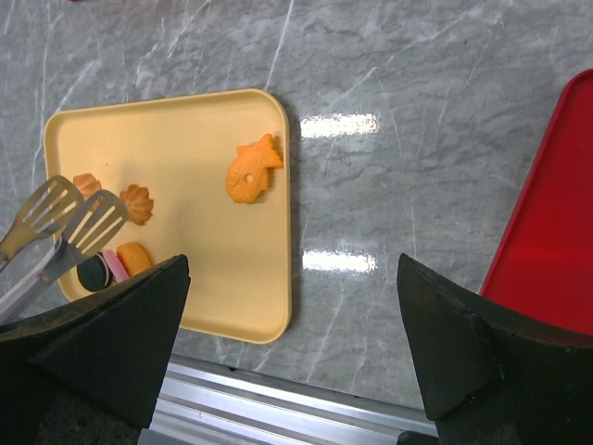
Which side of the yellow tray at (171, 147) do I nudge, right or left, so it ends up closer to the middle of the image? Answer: left
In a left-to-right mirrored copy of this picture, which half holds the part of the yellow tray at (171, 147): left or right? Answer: right
